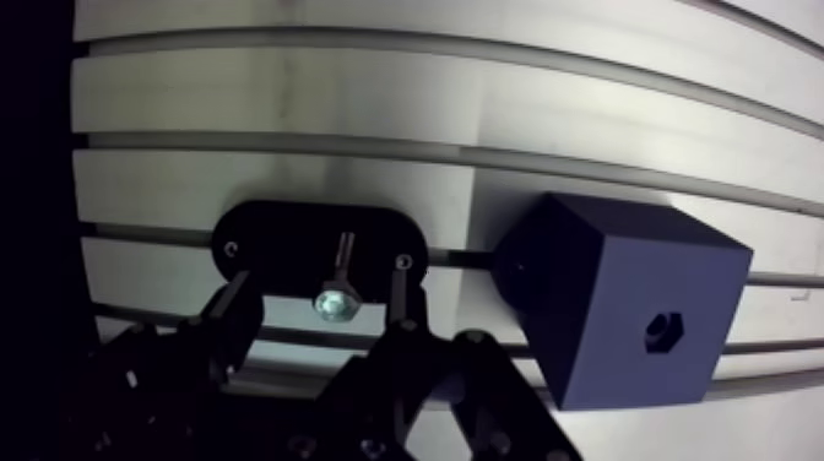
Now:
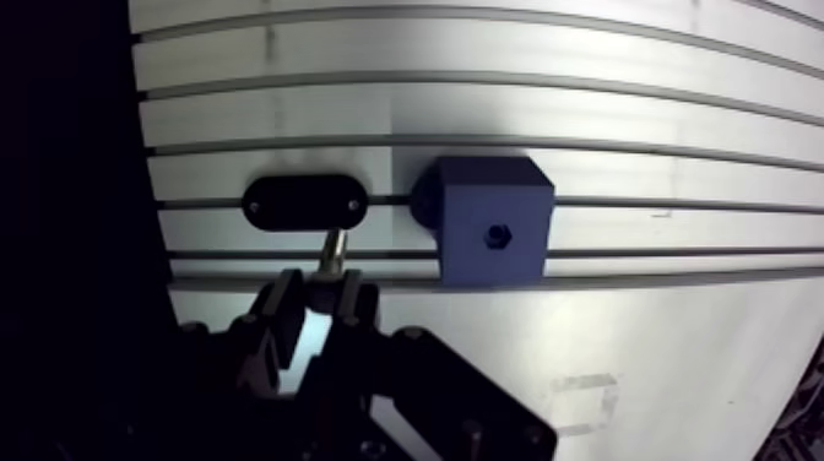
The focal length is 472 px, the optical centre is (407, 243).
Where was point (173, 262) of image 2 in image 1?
[101, 322]
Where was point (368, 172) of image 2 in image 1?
[432, 208]
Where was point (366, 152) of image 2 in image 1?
[432, 174]
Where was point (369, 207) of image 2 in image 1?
[429, 269]
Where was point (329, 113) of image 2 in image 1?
[376, 100]
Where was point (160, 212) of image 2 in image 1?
[84, 240]
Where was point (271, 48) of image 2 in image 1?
out of view
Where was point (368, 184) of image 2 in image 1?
[429, 229]
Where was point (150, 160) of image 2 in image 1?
[77, 154]
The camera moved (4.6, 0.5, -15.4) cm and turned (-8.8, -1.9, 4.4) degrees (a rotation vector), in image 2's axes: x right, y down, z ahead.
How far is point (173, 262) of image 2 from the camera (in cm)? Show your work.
Match in image 1: (101, 322)
Lens distortion: too large to triangulate
Estimated depth ≈ 40.5 cm
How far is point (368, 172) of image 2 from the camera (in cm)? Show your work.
Match in image 1: (432, 208)
Lens distortion: small
Corrected for the turn = (432, 208) rotated by (8.8, 1.9, -4.4) degrees = (443, 131)
Parallax in x = 443 − 368 = 75 px
Pixels from centre = 443 − 407 = 36 px
Depth = (focal length × move right − pixels from centre × move ahead) / parallax = (472 × 4.6 − 36 × (-15.4)) / 75 = (2171.2 − (-554.4)) / 75 = 2725.6 / 75 = 36.3 cm
